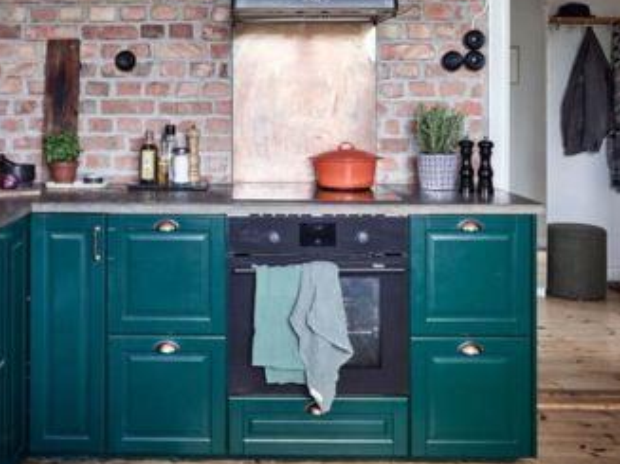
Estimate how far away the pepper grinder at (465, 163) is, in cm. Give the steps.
Endpoints: (466, 138), (466, 196)
Actual size ≈ 23.4 cm
Apparent size = 196 − 138 = 58 px
Focal length ≈ 790 px
Distance = focal length × actual size / apparent size = 790 × 23.4 / 58 = 318.7 cm
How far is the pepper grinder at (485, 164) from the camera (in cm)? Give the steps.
Endpoints: (485, 138), (485, 198)
Actual size ≈ 24.1 cm
Apparent size = 198 − 138 = 60 px
Distance = focal length × actual size / apparent size = 790 × 24.1 / 60 = 317.3 cm
